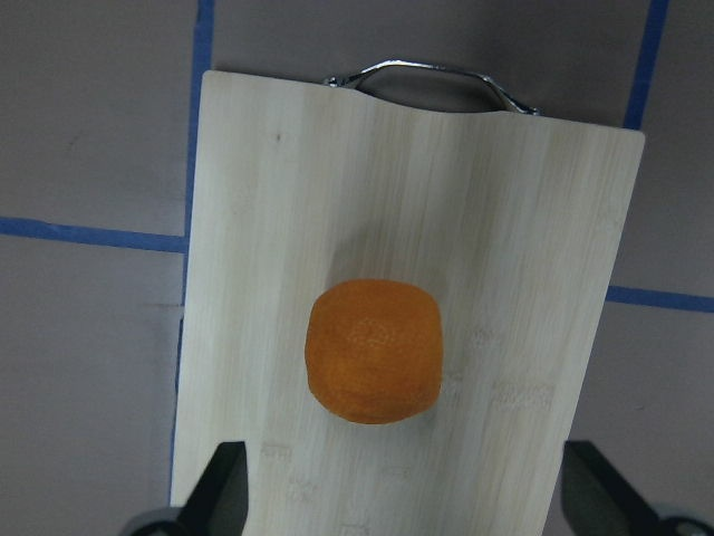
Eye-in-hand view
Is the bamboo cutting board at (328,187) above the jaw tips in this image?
Yes.
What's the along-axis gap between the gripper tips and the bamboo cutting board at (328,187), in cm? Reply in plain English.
For the fingertips to be even with the bamboo cutting board at (328,187), the arm must advance 10.3 cm.
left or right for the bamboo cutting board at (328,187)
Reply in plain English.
The bamboo cutting board at (328,187) is positioned to the gripper's left.
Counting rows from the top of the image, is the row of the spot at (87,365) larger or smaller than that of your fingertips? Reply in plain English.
The row number is smaller for the spot at (87,365).
